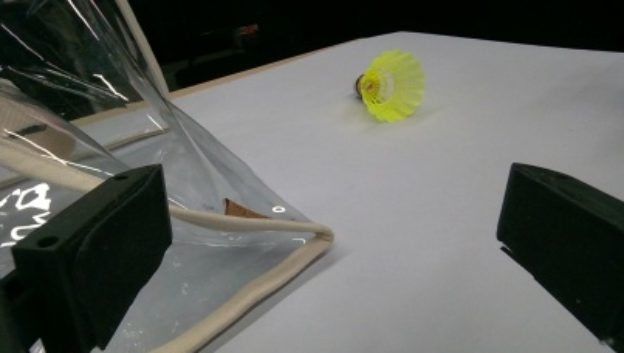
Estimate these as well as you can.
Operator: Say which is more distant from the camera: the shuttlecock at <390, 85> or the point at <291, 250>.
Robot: shuttlecock at <390, 85>
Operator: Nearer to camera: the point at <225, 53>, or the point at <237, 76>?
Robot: point at <237, 76>
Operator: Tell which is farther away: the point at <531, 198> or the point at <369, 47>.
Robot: point at <369, 47>
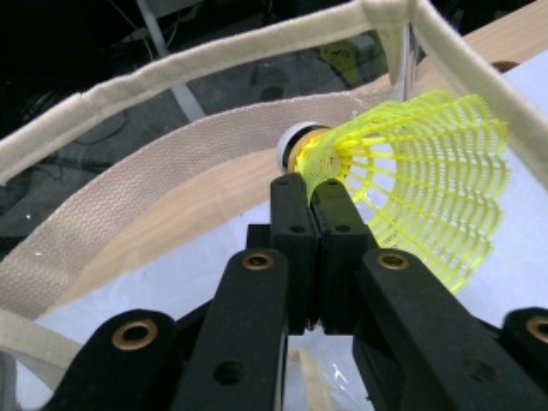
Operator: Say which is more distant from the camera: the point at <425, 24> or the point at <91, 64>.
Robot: point at <91, 64>
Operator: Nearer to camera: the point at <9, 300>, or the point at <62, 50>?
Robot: point at <9, 300>
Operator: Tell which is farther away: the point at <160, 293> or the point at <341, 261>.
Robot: point at <160, 293>
